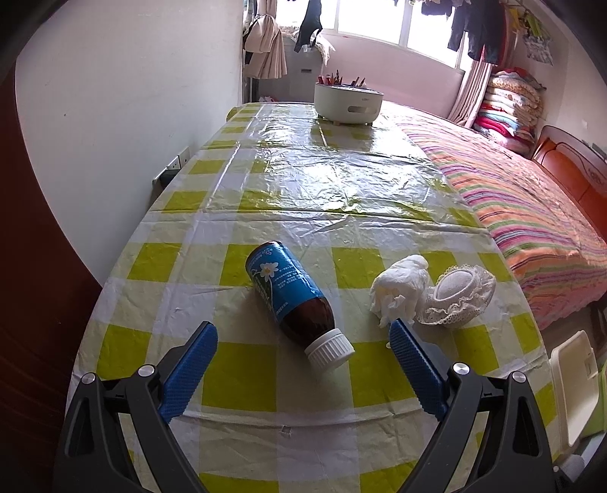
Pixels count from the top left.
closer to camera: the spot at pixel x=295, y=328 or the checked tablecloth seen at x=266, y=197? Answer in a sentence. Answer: It's the spot at pixel x=295, y=328.
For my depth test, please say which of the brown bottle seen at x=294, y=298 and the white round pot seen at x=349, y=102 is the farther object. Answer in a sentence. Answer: The white round pot, it's more distant.
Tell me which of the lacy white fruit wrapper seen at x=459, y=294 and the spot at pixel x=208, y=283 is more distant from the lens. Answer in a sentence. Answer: That's the spot at pixel x=208, y=283.
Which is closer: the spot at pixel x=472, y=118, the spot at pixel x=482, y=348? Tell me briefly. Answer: The spot at pixel x=482, y=348, it seems.
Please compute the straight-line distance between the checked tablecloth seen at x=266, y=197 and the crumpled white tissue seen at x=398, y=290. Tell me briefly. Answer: ~218 millimeters
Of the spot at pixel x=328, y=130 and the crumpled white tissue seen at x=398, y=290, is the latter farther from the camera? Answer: no
